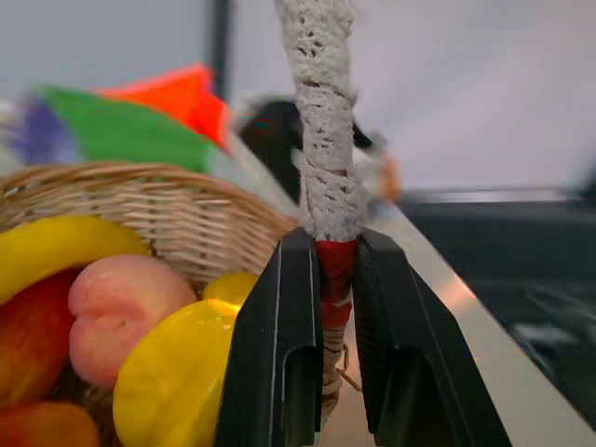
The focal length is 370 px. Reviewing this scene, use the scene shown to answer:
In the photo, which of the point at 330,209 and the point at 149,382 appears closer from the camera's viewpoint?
the point at 330,209

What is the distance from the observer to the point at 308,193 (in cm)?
8.4

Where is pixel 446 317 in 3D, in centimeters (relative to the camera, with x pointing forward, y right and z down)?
(6.5, 2.7, 1.7)

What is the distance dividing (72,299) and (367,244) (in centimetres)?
16.8

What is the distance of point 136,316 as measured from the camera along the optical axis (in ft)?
0.58

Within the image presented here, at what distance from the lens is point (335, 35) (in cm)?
7.8

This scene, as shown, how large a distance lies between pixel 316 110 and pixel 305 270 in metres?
0.04

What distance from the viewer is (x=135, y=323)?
17.6cm

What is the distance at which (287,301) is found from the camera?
66 millimetres

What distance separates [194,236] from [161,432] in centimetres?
13.0

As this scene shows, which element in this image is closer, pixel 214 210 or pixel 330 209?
pixel 330 209

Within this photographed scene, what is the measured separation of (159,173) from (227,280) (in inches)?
3.29

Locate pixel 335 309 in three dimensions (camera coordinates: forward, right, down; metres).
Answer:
(0.093, 0.011, 0.022)

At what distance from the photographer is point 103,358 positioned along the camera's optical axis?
173 millimetres

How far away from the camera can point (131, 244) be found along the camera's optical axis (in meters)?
0.22

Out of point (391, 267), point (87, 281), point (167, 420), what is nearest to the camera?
point (391, 267)

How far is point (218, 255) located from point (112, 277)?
0.237 ft

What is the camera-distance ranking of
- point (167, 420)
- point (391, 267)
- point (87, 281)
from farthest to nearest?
point (87, 281), point (167, 420), point (391, 267)

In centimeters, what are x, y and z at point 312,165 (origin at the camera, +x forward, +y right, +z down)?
(8.2, 0.4, -1.3)

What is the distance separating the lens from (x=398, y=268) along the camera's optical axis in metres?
0.07

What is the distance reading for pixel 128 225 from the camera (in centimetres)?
23.5

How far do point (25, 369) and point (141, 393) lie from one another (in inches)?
2.96

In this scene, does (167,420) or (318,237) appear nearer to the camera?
(318,237)
